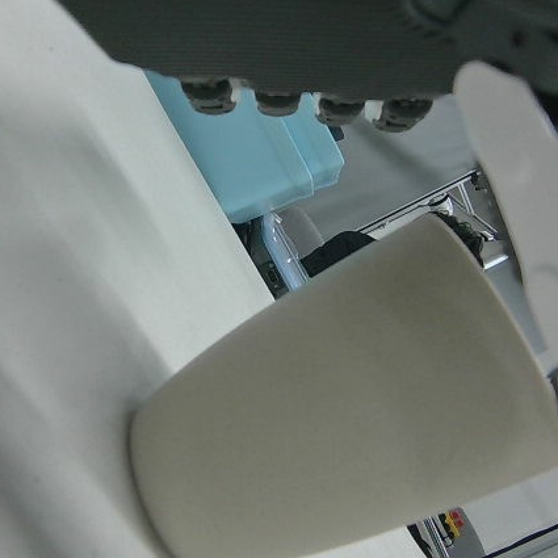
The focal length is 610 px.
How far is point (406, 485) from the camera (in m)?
0.129
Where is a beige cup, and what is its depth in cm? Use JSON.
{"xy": [356, 415], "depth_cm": 12.8}
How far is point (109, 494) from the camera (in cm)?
14.2
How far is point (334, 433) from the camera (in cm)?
12.9
